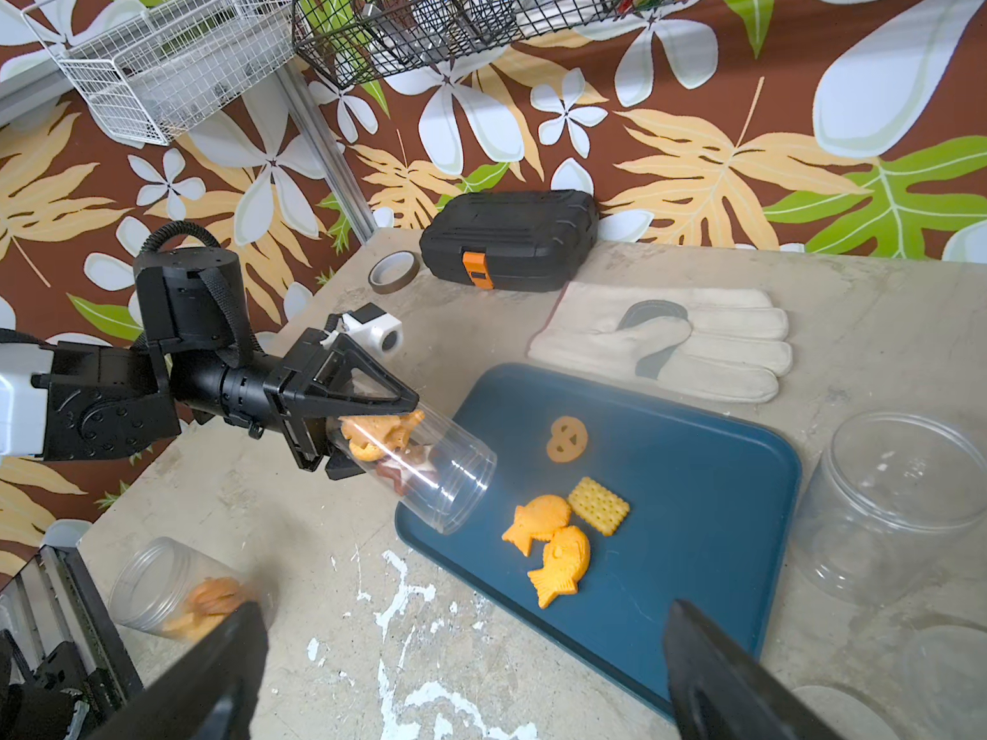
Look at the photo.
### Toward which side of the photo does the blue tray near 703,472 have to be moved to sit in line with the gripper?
Left.

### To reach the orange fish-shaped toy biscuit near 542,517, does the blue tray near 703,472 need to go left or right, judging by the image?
Left.

